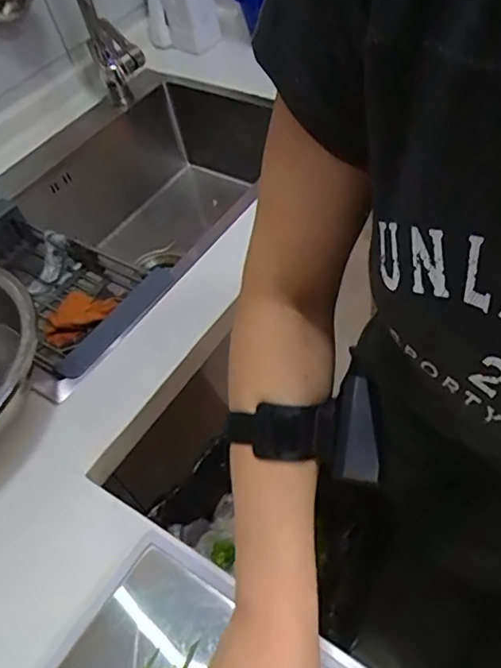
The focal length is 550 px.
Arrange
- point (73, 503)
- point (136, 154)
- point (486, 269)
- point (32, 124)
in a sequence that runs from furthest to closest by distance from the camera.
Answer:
point (136, 154) → point (32, 124) → point (73, 503) → point (486, 269)

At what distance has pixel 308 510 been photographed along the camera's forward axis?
1.207 ft

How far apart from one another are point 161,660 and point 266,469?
22.2cm

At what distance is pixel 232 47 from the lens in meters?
1.087

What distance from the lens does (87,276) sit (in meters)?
0.908

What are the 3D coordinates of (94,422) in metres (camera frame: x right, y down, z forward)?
(-0.175, 0.099, 0.642)

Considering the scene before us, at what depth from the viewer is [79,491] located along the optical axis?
0.590 metres

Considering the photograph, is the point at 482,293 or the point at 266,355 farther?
the point at 266,355

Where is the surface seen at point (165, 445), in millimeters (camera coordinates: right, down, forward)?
(-105, 139, 706)

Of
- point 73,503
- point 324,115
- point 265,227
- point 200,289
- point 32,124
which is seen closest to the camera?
point 324,115

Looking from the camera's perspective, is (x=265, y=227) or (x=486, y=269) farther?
(x=265, y=227)

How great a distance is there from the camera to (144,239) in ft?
3.851

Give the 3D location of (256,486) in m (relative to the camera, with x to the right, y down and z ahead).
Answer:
(0.004, 0.099, 0.366)

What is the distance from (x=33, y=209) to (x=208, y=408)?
0.475 meters

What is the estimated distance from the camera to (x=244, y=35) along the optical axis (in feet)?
3.574

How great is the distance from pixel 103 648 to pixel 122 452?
21.0 cm

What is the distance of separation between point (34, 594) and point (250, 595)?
0.874 ft

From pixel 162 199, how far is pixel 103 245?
0.175 m

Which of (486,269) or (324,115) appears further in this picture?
(324,115)

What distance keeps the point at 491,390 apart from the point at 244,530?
189mm

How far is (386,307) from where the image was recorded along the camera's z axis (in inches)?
11.17

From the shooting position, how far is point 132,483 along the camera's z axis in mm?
681

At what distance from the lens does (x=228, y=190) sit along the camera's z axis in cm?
112.0
